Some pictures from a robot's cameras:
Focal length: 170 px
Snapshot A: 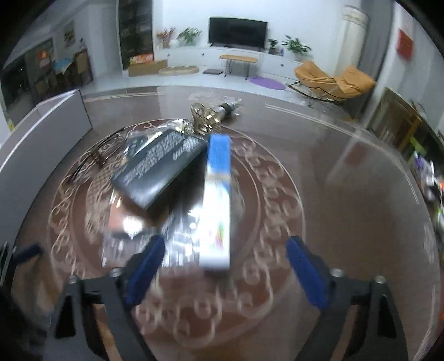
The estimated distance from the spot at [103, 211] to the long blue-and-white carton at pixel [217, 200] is 141 mm.
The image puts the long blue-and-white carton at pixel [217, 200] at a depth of 144 mm.
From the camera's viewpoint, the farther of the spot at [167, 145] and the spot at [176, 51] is the spot at [176, 51].
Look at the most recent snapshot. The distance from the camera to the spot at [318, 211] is 185 mm.
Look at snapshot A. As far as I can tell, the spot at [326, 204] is 191 mm from the camera.
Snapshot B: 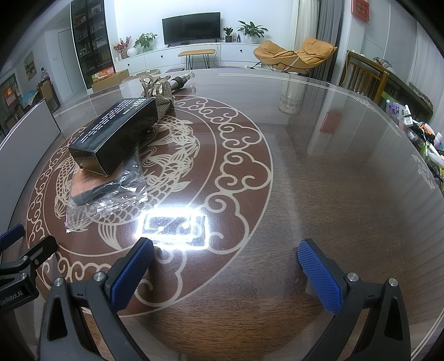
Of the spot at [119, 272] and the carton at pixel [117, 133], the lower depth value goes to the spot at [119, 272].
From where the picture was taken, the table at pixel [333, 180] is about 132 mm away.
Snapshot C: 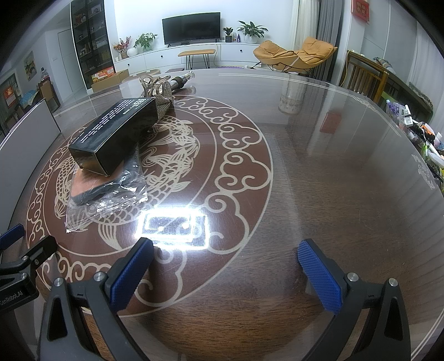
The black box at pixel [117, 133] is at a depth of 113 mm.
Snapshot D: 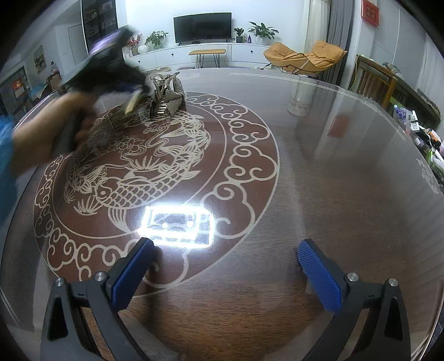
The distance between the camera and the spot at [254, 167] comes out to 140 mm.
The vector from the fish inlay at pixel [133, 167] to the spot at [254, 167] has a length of 111 mm.
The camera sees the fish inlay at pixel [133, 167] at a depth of 142 mm.
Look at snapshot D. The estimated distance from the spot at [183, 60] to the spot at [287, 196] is 2806 mm.
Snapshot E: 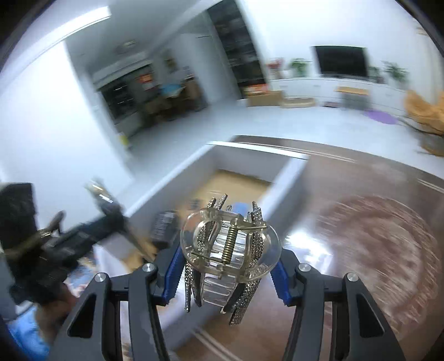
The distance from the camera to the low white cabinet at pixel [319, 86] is 1989 mm.
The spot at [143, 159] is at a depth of 2819 mm.
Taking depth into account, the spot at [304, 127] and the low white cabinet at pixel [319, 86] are 975 mm apart.
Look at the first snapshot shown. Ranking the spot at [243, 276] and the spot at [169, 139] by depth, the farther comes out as the spot at [169, 139].
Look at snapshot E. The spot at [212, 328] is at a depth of 230 mm.
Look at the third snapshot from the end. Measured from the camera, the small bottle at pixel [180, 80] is 239 mm away.
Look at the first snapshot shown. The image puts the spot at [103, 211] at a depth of 164 mm.
